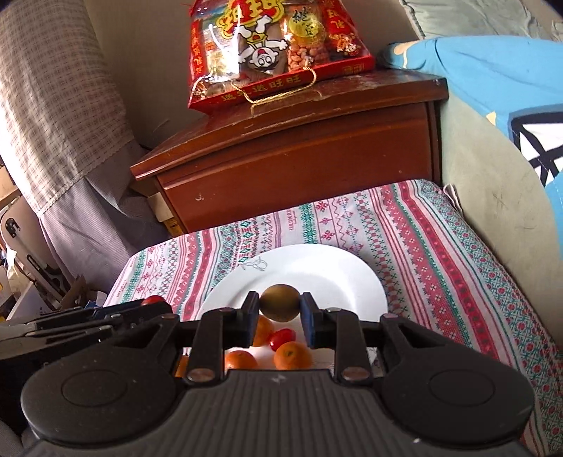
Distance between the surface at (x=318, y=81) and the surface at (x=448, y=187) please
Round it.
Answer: About 0.33 metres, straight-line.
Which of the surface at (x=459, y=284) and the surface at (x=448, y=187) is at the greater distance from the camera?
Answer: The surface at (x=448, y=187) is the more distant one.
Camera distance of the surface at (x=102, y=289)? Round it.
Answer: It's about 0.60 metres away.
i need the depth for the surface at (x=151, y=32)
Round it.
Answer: It's roughly 0.56 metres from the lens.
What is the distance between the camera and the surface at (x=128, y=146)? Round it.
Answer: I'd estimate 0.60 metres.
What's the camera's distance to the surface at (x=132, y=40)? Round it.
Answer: I'd say 0.56 metres.
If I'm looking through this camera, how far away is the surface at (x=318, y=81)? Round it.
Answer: Around 0.46 metres.
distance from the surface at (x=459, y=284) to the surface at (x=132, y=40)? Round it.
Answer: About 1.00 metres.
